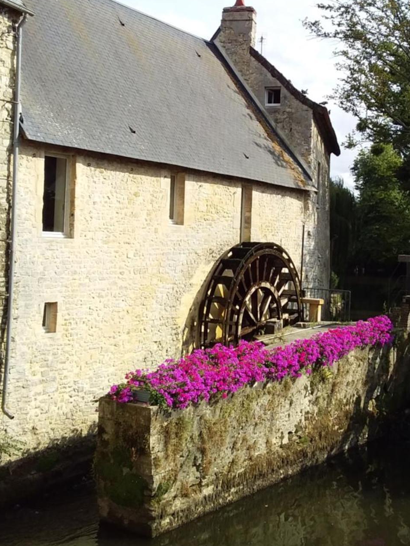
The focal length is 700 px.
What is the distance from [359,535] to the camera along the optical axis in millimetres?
8896

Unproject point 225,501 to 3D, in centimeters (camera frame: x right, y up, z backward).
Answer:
(27, -293, -922)

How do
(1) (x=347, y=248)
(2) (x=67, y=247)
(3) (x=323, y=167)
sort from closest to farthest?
(2) (x=67, y=247) → (3) (x=323, y=167) → (1) (x=347, y=248)

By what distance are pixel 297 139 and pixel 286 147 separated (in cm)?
42

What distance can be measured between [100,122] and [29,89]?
1.30 metres

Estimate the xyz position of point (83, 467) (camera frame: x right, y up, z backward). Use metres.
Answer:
(-1.73, -2.79, -10.39)

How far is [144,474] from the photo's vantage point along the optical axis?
26.4ft

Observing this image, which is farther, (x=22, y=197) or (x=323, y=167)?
(x=323, y=167)

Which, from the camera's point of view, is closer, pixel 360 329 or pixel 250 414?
pixel 250 414

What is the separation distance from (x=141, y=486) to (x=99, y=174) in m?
4.58

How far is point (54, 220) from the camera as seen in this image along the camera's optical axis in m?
10.1

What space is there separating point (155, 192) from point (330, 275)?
31.2 ft

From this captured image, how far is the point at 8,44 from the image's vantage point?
29.5 ft

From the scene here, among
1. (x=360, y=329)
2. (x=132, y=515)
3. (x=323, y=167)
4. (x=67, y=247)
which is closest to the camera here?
(x=132, y=515)

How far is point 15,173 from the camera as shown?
9049 millimetres

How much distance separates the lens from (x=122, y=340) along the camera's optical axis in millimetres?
11093

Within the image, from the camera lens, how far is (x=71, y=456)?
10.2 metres

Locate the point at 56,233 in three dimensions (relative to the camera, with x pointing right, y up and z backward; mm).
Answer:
(-2111, 577, -10021)

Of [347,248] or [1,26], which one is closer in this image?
[1,26]

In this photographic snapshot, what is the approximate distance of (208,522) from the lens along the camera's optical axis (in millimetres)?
8788

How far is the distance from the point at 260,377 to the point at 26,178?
4.12 meters

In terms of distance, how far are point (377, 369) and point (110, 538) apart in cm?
600

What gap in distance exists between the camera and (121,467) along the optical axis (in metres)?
8.21
